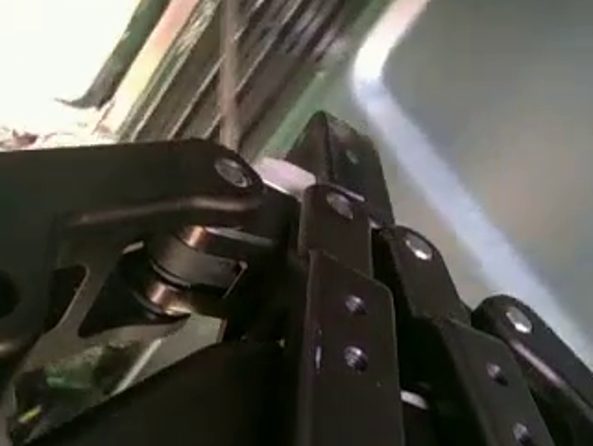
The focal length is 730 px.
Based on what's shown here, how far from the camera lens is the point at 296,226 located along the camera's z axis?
0.116 m

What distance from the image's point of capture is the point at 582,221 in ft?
0.536

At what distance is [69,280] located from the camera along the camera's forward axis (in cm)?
9.2

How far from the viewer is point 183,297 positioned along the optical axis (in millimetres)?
111

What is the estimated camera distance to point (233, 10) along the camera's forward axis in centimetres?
19.0

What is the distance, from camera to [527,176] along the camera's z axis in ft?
0.579

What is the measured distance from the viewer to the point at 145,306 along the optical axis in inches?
4.23

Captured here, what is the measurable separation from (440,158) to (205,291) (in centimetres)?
10.2

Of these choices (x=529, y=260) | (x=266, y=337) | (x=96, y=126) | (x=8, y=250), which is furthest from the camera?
(x=96, y=126)

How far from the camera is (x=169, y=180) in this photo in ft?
0.339

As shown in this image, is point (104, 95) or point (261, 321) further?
point (104, 95)

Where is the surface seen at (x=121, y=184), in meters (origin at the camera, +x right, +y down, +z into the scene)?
(-0.023, -0.005, 0.097)

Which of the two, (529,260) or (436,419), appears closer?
(436,419)

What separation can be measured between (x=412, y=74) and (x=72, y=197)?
0.459 ft

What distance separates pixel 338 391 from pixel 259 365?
0.013 m

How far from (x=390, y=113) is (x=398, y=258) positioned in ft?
0.318

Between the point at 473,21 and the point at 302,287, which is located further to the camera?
the point at 473,21

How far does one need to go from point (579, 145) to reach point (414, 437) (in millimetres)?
107

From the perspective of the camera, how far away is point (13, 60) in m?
0.167

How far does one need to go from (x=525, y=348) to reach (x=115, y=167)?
0.209 ft

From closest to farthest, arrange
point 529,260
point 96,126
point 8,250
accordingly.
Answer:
point 8,250 → point 529,260 → point 96,126

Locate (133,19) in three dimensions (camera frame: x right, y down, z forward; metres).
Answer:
(-0.039, -0.049, 0.175)

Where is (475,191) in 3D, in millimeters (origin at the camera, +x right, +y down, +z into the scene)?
(46, -8, 185)
